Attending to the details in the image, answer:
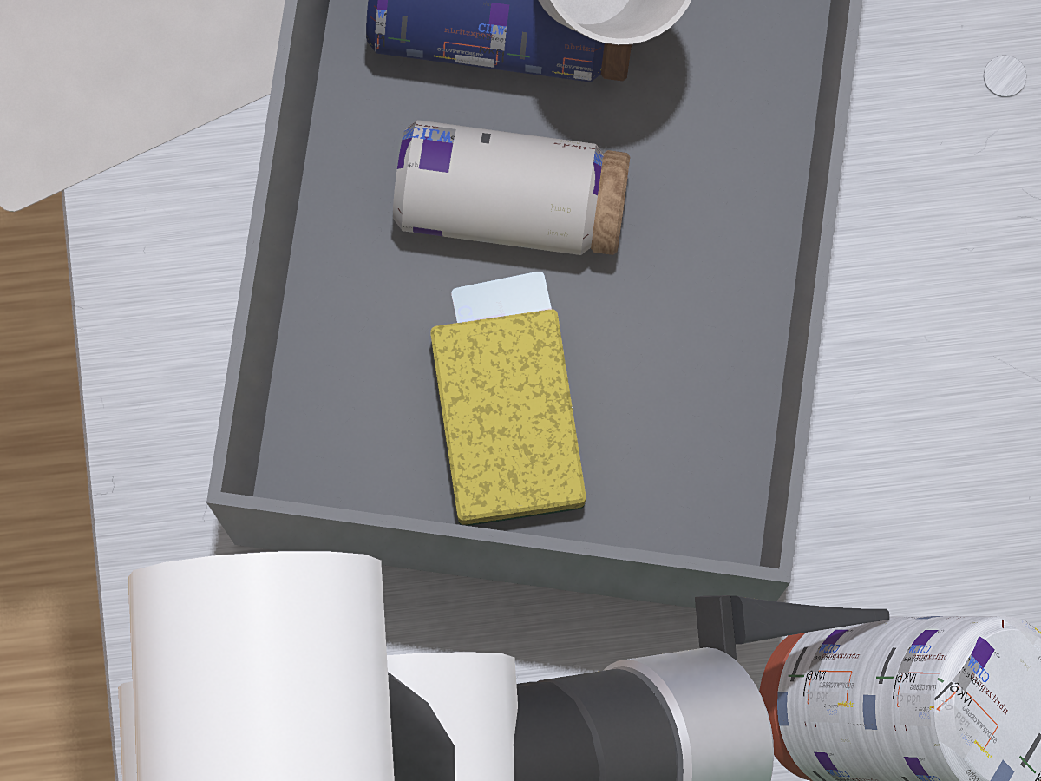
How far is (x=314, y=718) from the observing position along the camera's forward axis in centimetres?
113.9

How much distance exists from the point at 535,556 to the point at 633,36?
281mm

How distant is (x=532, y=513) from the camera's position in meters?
1.785

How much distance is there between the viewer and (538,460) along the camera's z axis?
5.825ft

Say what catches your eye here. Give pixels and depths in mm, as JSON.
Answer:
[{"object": "sponge", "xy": [507, 417], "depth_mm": 1780}, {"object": "coin", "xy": [1004, 75], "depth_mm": 1847}]

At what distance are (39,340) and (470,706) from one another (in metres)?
1.579

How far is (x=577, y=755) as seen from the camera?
1291 millimetres

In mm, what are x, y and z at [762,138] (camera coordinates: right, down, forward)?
(139, -145, 1838)

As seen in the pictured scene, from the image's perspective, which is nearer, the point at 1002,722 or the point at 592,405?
the point at 1002,722

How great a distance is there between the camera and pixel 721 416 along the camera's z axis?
180.9 centimetres

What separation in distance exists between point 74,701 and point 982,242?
1151 mm

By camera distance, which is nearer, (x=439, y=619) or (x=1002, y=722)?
(x=1002, y=722)

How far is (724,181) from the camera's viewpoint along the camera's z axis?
1833 millimetres

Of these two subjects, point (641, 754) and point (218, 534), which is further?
point (218, 534)

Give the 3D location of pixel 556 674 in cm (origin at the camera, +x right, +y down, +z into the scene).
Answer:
(2.0, 15.9, 178.8)

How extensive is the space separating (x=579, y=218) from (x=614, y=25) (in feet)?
0.354

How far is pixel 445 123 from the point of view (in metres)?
1.839

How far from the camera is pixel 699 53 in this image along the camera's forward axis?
6.058 ft
